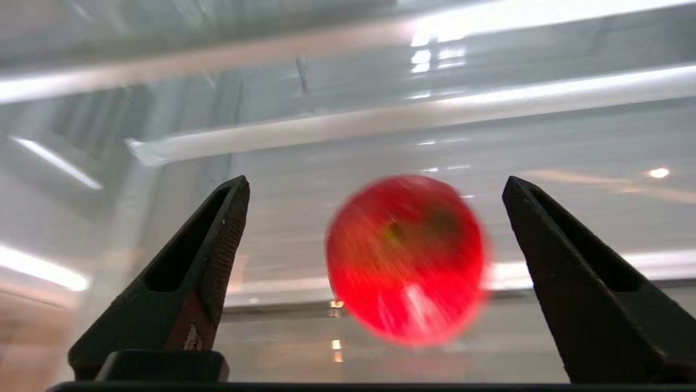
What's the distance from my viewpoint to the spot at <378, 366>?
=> Somewhere near 24.5 centimeters.
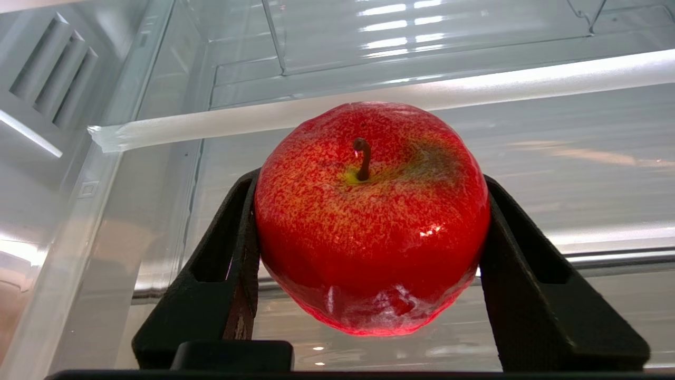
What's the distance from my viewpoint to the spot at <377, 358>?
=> Somewhere near 21.0 centimeters.
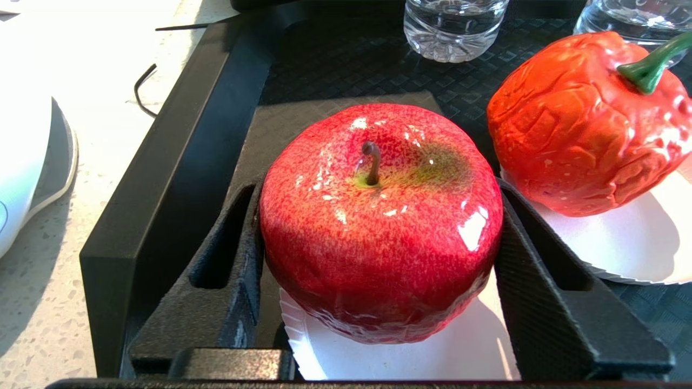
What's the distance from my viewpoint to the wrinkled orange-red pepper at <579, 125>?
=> Somewhere near 12.8 centimeters.
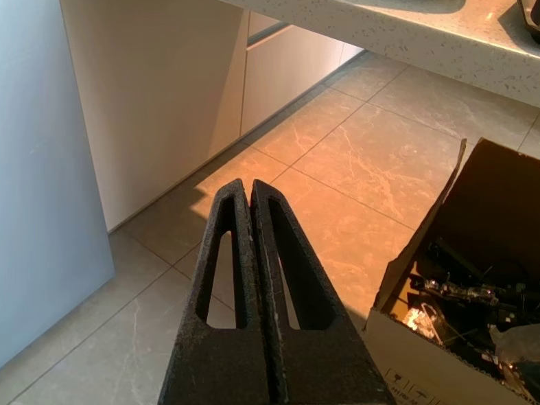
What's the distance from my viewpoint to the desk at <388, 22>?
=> Somewhere near 46.6 centimeters.
